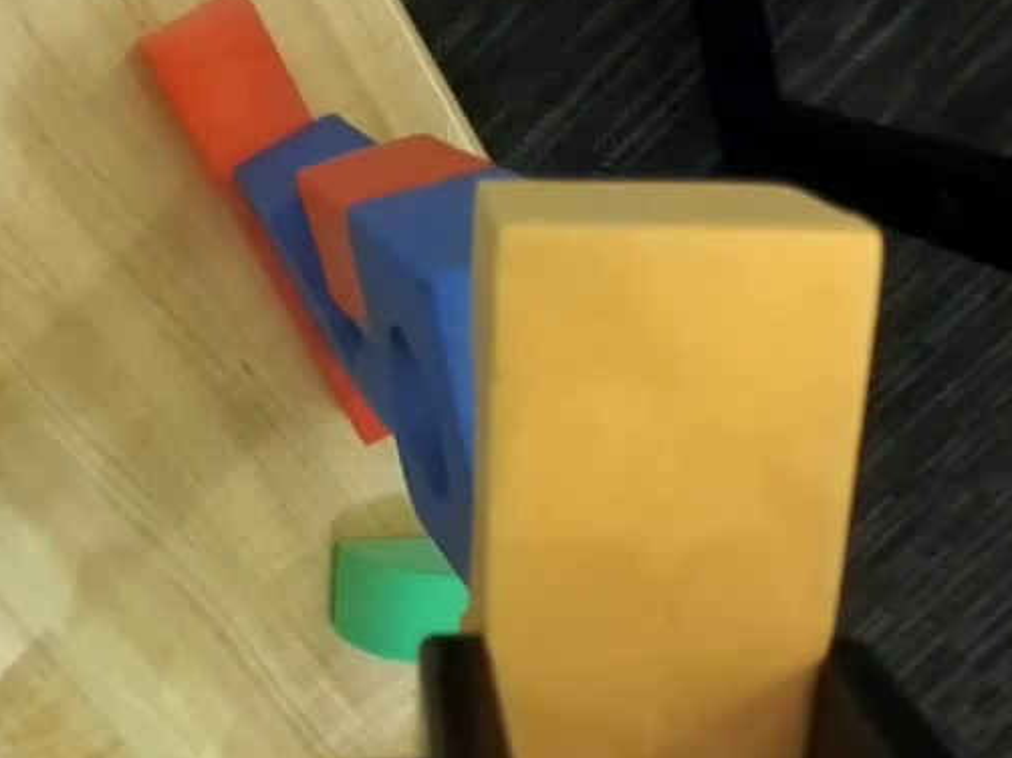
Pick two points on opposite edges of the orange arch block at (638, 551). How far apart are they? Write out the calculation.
Actual span ≈ 4.0 cm
Edges: (474, 548), (845, 555)
Span in pixels = √((845 - 474)² + (555 - 548)²) = 371 px
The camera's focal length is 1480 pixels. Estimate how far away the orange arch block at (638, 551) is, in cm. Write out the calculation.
Distance = focal length × actual span / span in pixels = 1480 × 4.0 / 371 = 16.0 cm
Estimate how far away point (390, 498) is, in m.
0.57
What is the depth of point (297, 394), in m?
0.55
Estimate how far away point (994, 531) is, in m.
1.79
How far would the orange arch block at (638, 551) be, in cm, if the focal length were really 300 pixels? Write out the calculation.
Distance = focal length × actual span / span in pixels = 300 × 4.0 / 371 = 3.2 cm
